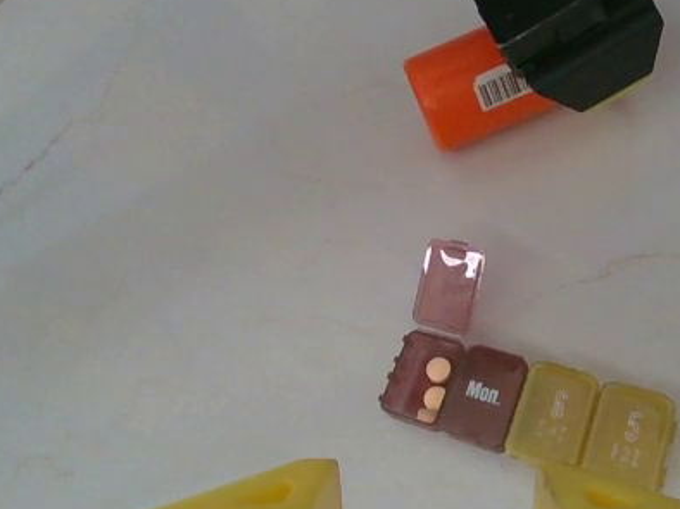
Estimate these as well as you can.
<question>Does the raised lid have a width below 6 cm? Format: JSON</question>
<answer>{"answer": true}</answer>
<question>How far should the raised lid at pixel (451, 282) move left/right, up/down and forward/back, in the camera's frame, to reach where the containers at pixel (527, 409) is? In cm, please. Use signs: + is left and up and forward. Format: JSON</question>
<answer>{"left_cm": -2.9, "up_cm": -4.9, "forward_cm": -2.8}</answer>
